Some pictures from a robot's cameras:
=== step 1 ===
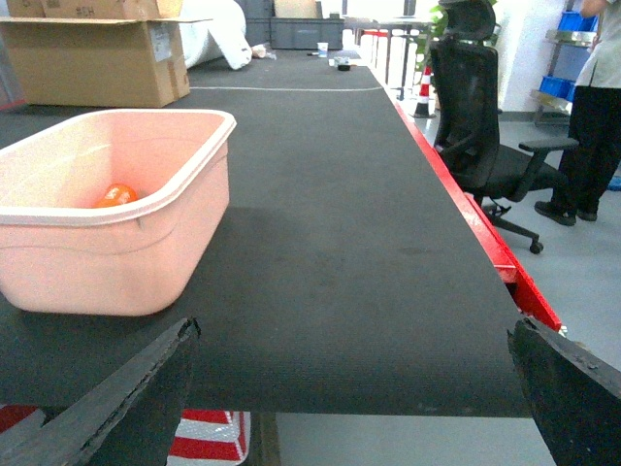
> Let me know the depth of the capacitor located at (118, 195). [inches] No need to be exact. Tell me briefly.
I'd estimate 22 in.
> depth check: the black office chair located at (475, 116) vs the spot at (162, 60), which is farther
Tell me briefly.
The black office chair located at (475, 116) is deeper.
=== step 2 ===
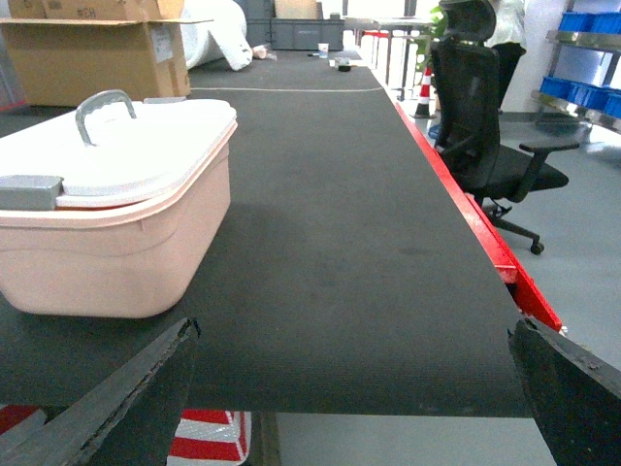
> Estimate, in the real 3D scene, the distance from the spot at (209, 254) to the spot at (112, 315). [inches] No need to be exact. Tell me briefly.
roughly 6 in
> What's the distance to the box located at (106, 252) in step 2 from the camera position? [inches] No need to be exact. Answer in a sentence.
The box located at (106, 252) in step 2 sits about 14 in away.
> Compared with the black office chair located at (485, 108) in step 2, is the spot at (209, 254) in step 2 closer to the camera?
Yes.
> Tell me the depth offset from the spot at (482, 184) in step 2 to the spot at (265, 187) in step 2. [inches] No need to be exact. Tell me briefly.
Roughly -40 in.
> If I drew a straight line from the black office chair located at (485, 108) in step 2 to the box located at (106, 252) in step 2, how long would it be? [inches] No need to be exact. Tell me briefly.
Estimated: 62 in.
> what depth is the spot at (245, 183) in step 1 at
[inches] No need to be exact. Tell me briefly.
About 29 in from the camera.
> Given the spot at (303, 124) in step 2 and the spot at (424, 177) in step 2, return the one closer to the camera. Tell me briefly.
Pretty sure it's the spot at (424, 177) in step 2.
